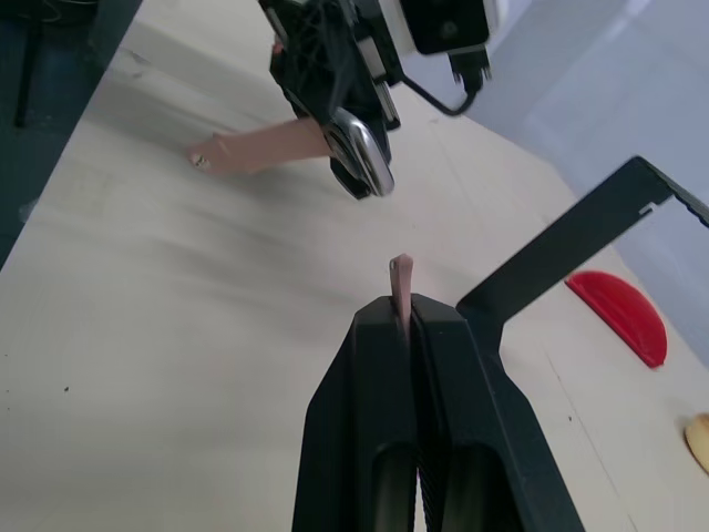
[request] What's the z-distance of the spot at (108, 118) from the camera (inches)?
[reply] 10.9
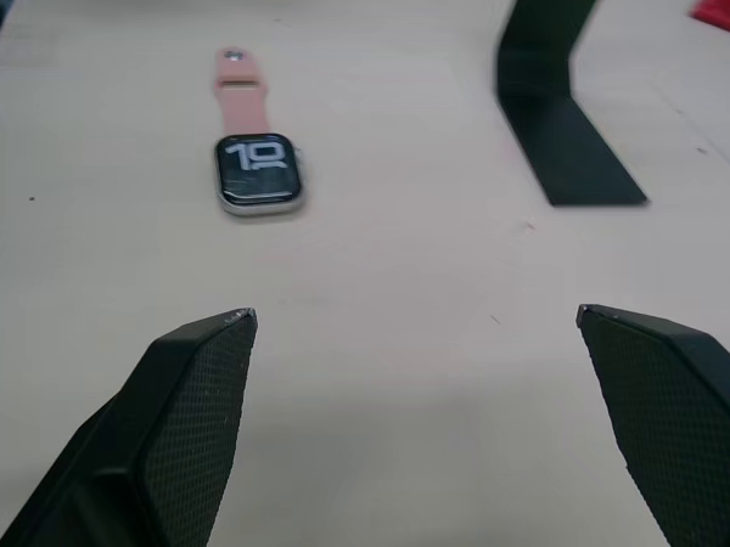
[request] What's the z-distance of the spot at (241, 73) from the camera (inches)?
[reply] 10.0
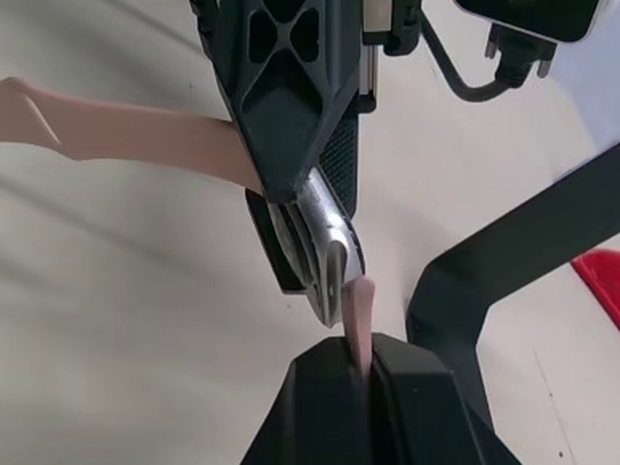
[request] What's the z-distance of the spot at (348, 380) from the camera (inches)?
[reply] 2.9
